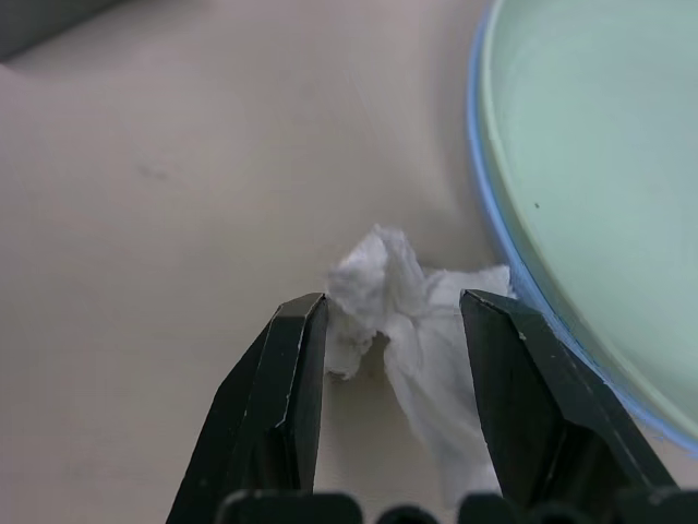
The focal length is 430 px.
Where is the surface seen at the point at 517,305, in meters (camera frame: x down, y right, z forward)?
(0.008, 0.034, 0.083)

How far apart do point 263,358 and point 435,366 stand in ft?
0.147

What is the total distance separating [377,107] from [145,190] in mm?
72

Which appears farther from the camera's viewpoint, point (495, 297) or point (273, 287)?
point (273, 287)

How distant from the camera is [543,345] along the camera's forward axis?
2.80 inches

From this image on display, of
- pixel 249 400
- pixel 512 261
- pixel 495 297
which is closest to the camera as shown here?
pixel 249 400

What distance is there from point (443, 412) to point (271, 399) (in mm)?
49

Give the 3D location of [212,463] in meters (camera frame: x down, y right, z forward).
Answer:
(0.027, -0.018, 0.058)

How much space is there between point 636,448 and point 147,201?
115mm

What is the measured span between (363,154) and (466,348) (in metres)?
0.063

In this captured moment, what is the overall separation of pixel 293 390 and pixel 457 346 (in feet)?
0.158

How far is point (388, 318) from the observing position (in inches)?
3.96

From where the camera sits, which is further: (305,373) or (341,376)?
(341,376)

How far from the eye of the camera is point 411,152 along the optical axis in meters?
0.130

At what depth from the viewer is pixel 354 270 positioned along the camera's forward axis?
100mm

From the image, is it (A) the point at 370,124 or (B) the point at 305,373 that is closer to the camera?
(B) the point at 305,373

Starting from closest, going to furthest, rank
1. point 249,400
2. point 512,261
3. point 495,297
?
1. point 249,400
2. point 495,297
3. point 512,261

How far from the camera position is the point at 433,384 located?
0.097 meters

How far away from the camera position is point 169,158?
11.8 centimetres

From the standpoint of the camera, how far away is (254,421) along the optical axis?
0.202ft

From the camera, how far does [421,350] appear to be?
9.9cm

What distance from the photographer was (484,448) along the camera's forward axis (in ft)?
0.315

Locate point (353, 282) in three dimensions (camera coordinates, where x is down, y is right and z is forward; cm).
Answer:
(0.5, 0.2, 9.9)
